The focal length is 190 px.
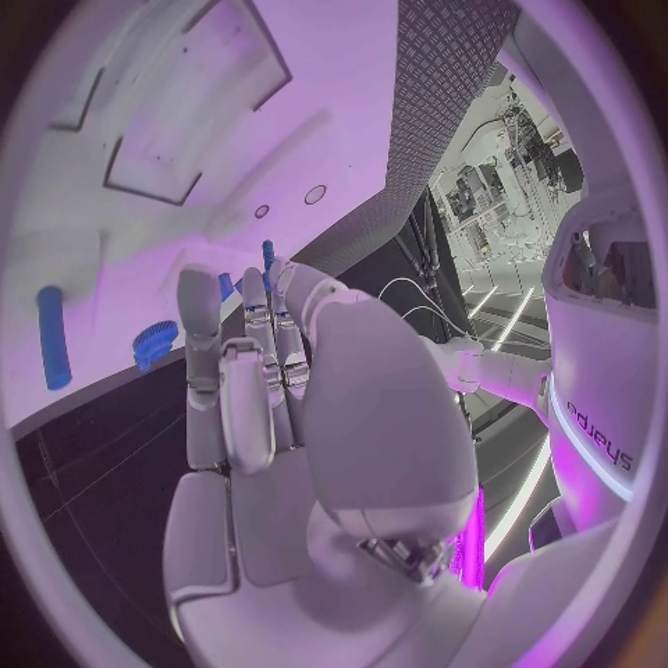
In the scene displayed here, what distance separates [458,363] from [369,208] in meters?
0.374

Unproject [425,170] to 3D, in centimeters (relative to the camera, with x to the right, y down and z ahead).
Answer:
(14.0, -18.8, 21.0)

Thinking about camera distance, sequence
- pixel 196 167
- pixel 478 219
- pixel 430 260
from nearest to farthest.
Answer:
pixel 196 167 → pixel 430 260 → pixel 478 219

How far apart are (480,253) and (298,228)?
3445 mm

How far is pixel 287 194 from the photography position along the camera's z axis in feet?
0.424

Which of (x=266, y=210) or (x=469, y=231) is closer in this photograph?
(x=266, y=210)

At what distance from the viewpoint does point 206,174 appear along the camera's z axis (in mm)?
72

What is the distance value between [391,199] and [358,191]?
0.118 m

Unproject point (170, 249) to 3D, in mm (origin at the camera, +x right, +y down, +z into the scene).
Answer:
(-110, -47, 98)

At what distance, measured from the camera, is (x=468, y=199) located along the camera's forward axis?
7.792 ft

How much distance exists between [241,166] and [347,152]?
8.7cm

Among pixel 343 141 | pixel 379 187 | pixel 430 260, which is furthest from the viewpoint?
pixel 430 260

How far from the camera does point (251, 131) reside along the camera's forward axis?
0.215 ft

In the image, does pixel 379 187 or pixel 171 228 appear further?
pixel 379 187

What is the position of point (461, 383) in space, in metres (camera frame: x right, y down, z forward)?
(0.344, 0.104, 0.407)

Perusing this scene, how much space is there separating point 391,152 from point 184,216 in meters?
0.189

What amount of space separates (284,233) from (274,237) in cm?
1.1

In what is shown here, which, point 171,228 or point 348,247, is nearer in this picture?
point 171,228

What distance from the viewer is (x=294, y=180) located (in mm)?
120

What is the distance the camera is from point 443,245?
3.783 feet

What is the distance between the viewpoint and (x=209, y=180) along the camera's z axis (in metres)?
0.076

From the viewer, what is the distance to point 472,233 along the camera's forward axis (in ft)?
7.520

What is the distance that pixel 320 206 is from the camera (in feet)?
0.580
